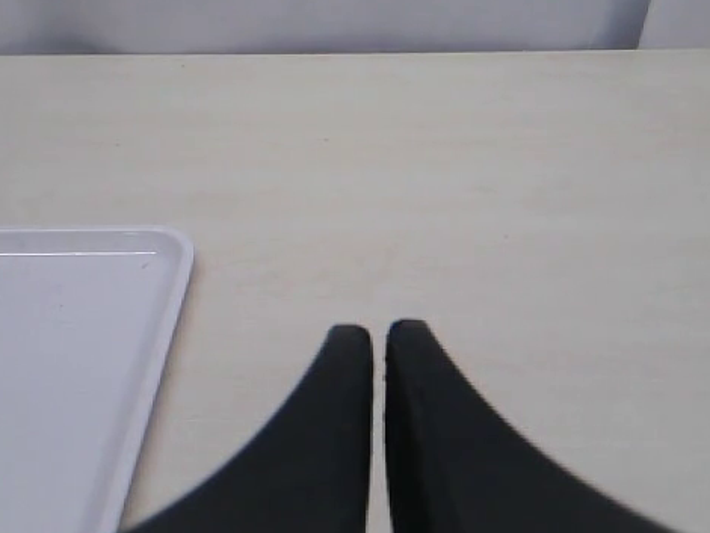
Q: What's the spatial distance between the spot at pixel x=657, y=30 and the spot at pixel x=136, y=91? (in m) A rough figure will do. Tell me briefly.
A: Around 0.48 m.
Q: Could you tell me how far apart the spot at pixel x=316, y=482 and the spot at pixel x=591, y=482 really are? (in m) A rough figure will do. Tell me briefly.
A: They're about 0.29 m apart.
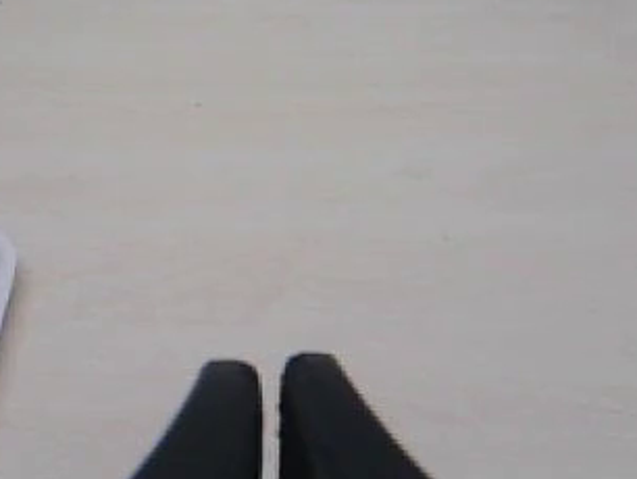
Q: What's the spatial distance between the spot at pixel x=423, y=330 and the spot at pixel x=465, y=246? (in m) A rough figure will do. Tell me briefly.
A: Around 0.06 m.
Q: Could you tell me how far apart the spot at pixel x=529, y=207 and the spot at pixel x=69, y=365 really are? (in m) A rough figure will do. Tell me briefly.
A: They're about 0.23 m apart.
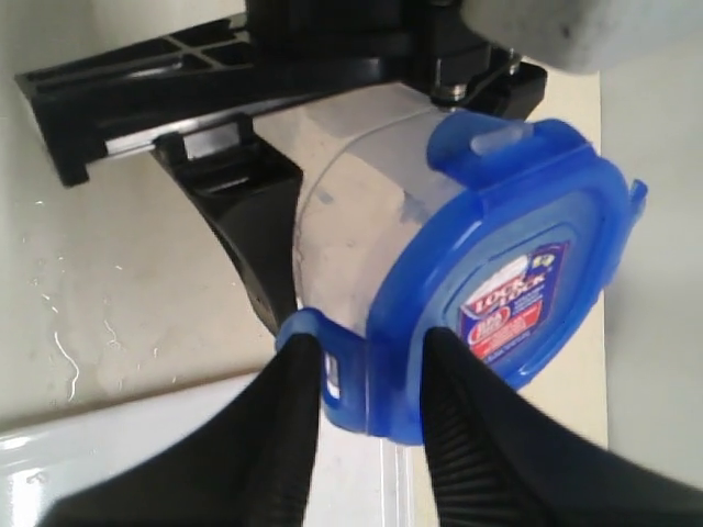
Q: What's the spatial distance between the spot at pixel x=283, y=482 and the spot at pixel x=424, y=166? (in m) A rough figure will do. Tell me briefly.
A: Around 0.07 m.
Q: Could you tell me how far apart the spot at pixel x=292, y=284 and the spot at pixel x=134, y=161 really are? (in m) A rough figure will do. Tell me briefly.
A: They're about 0.13 m apart.
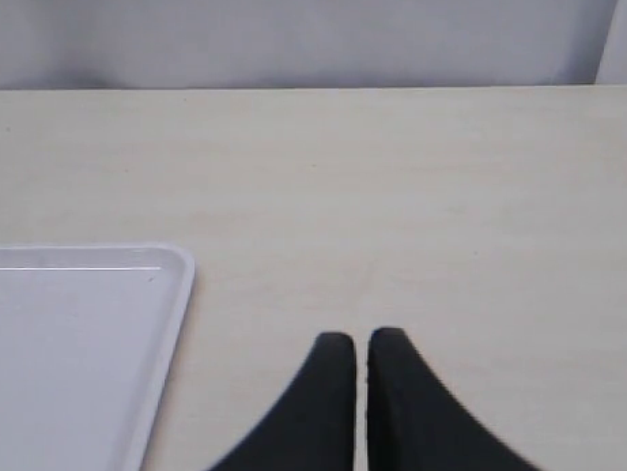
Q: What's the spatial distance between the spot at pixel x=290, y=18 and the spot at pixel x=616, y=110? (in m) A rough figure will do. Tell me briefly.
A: Around 0.34 m.
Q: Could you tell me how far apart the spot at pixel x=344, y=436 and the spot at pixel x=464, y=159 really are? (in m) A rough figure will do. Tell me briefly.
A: They're about 0.51 m apart.
